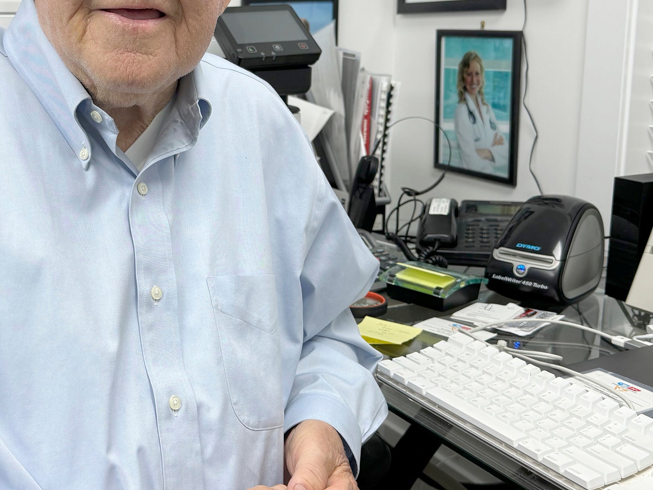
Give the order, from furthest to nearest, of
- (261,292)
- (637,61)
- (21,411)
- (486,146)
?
(486,146), (637,61), (261,292), (21,411)

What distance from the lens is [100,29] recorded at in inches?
34.0

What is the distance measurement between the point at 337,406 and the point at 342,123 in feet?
3.50

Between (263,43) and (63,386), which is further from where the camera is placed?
(263,43)

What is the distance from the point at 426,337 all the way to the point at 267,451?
48cm

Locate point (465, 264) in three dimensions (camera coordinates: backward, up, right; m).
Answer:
(-1.75, -0.04, 0.27)

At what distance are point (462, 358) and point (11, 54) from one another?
0.74 m

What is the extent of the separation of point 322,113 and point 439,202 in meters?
0.32

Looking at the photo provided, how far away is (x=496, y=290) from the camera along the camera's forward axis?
61.5 inches

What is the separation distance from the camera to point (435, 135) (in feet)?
7.82

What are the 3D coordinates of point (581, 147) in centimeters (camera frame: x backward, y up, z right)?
(-194, 21, 55)

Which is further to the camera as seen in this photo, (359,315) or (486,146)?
(486,146)

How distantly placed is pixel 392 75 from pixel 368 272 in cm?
146

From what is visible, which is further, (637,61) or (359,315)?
(637,61)

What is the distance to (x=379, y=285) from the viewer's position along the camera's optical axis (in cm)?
164

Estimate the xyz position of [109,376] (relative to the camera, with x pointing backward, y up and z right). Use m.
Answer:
(-0.84, -0.13, -0.22)

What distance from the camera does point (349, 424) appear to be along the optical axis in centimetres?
108

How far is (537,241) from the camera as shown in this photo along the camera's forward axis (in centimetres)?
153

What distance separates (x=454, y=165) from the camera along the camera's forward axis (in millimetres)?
2321

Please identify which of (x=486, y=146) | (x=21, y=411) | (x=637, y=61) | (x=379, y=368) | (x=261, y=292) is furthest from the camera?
(x=486, y=146)

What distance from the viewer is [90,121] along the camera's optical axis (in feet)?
2.93

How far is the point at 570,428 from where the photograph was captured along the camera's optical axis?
1.05 m

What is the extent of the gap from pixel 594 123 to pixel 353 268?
946mm
